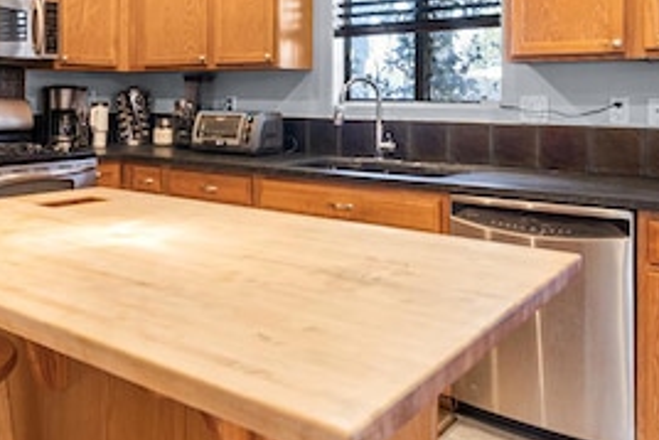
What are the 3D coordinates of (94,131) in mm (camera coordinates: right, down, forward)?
(-1416, -534, 4042)

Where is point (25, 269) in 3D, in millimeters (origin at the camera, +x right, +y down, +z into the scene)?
(-570, 89, 1287)

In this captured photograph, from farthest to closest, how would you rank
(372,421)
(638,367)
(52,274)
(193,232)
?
(638,367) → (193,232) → (52,274) → (372,421)

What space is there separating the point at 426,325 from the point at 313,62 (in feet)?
9.49

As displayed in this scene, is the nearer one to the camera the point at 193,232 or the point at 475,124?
the point at 193,232

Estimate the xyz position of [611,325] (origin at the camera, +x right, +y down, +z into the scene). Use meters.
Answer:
(0.91, 0.32, 2.49)

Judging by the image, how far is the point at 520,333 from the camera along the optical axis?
105 inches

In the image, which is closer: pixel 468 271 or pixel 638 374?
pixel 468 271

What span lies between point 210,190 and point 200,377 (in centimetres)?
259

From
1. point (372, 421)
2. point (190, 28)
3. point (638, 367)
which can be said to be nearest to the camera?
point (372, 421)

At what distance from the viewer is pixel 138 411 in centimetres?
136

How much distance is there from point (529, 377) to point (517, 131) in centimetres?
108

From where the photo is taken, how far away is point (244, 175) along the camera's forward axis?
326cm

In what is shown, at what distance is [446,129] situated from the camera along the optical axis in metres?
3.36

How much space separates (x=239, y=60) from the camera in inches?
143

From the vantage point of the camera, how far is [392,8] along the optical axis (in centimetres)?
353

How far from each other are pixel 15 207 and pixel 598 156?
7.52 feet

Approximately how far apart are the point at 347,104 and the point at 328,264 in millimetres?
2431

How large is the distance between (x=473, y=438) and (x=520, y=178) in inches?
39.0

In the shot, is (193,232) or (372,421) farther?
(193,232)

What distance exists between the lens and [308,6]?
3.68 meters

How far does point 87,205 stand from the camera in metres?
2.00

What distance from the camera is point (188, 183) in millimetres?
3453
